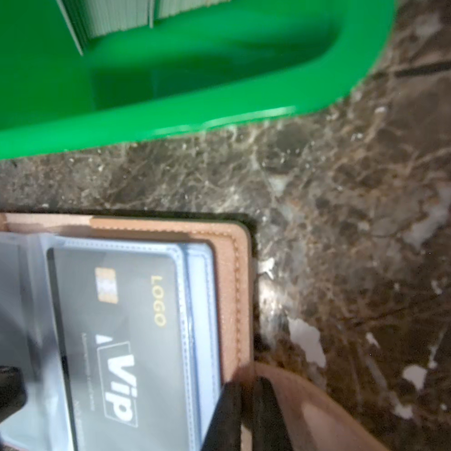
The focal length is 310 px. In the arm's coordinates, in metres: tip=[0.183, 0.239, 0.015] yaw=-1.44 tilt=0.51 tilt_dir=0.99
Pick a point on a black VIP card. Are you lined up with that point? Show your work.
Black VIP card: pixel (118, 340)
Spot straight below the gripper: (247, 385)
Gap right in the image ≈ -0.042 m
Gap up in the image ≈ 0.012 m
Image right, in the arm's axes = (cos(yaw), sin(yaw)) = (cos(-1.44), sin(-1.44)) = (0.130, -0.991)
Image up, in the arm's axes = (-sin(yaw), cos(yaw)) = (0.991, 0.130)
Move = gap right * image right + gap up * image up = -0.042 * (0.130, -0.991) + 0.012 * (0.991, 0.130) = (0.006, 0.043) m
New position = tip + move = (0.183, 0.239) + (0.006, 0.043) = (0.189, 0.282) m
Distance to move = sqrt(0.006^2 + 0.043^2) = 0.043 m
Lined up (within 0.02 m)? 0.043 >= 0.02, so no
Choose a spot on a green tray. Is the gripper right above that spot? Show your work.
Green tray: pixel (142, 131)
Spot straight below the gripper: (247, 385)
Gap right in the image ≈ -0.002 m
Gap up in the image ≈ 0.070 m
Image right, in the arm's axes = (cos(yaw), sin(yaw)) = (cos(-1.44), sin(-1.44)) = (0.130, -0.991)
Image up, in the arm's axes = (-sin(yaw), cos(yaw)) = (0.991, 0.130)
Move = gap right * image right + gap up * image up = -0.002 * (0.130, -0.991) + 0.070 * (0.991, 0.130) = (0.069, 0.011) m
New position = tip + move = (0.183, 0.239) + (0.069, 0.011) = (0.252, 0.250) m
Distance to move = sqrt(0.069^2 + 0.011^2) = 0.070 m
Lined up (within 0.02 m)? 0.070 >= 0.02, so no
